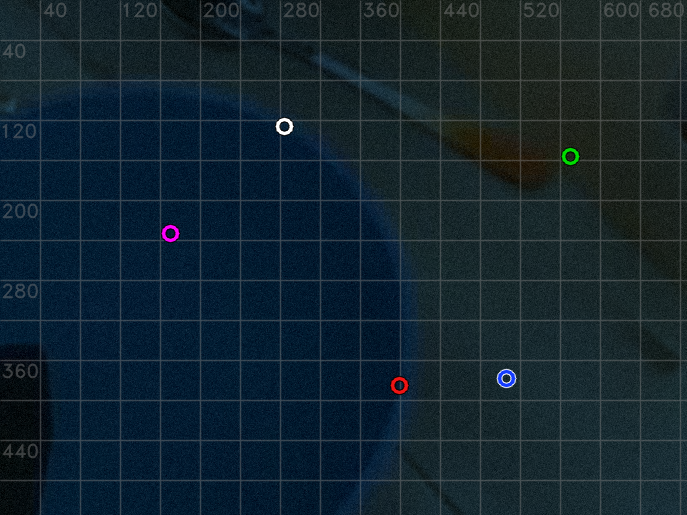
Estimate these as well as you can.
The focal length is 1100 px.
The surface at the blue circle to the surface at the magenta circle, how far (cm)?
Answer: 11.3 centimetres
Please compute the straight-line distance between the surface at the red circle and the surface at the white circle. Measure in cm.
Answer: 8.1 centimetres
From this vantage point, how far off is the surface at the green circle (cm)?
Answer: 37.1 centimetres
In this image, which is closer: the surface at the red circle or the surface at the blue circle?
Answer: the surface at the red circle
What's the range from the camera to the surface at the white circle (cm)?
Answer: 30.1 centimetres
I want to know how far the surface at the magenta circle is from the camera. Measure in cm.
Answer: 33.6 centimetres
